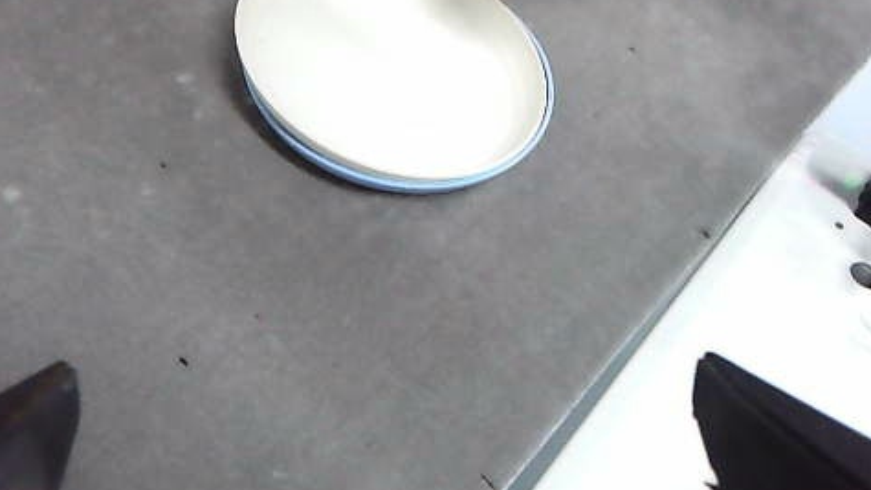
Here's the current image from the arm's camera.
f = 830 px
- How far forward along the tool axis does the plates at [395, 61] sit relative to the gripper's fingertips? In centimeters, please. Digits only.
= 44.0
- Does the extended centerline of the gripper come within 3 centimetres of the plates? (Y/N)
= N
